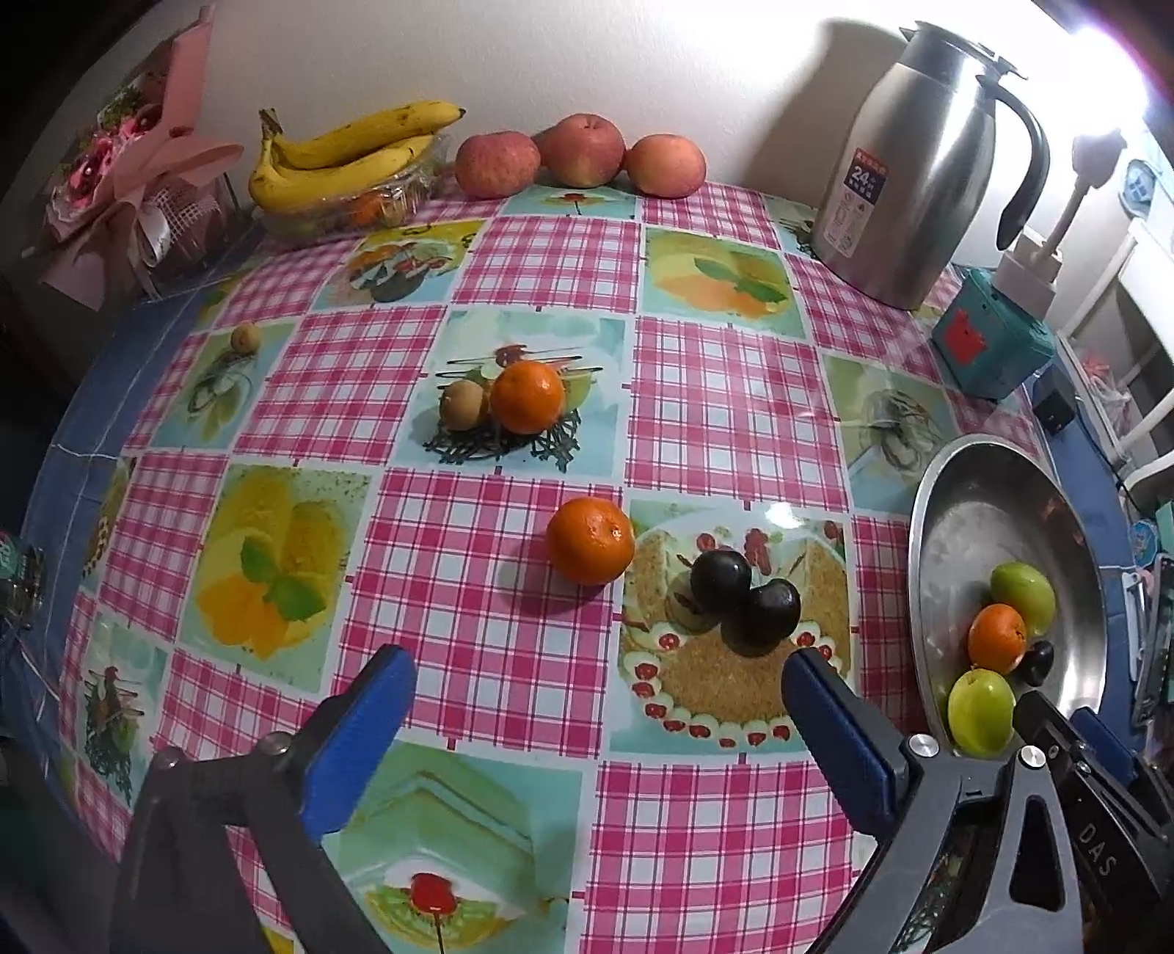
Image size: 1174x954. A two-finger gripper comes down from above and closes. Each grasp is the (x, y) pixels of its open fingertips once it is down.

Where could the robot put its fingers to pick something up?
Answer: [[718, 649], [763, 554]]

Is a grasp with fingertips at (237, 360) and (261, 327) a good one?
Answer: Yes

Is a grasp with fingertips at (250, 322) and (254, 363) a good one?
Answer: Yes

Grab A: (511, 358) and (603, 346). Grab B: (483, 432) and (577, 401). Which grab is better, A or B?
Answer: B

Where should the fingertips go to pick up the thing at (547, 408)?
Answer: [[473, 421], [585, 404]]

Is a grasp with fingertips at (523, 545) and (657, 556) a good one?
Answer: Yes

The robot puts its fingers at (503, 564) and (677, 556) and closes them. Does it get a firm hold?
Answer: Yes

